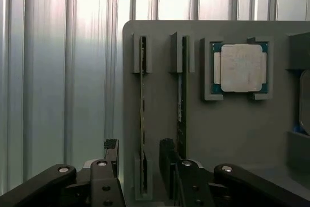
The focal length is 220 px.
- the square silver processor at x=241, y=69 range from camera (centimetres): 20.0
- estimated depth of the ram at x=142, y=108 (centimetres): 19.6
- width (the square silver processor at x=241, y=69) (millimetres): 39
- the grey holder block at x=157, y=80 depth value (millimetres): 210
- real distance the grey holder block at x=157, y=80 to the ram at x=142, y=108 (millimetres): 31
